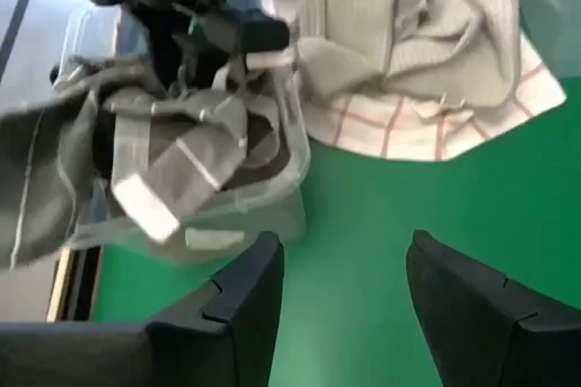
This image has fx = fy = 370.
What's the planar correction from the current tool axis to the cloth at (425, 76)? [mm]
right by 116 millimeters; up by 34 millimeters
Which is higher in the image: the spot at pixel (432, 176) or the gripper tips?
the spot at pixel (432, 176)
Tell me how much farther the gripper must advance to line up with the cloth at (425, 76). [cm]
about 32.5 centimeters
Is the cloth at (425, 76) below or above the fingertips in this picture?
above
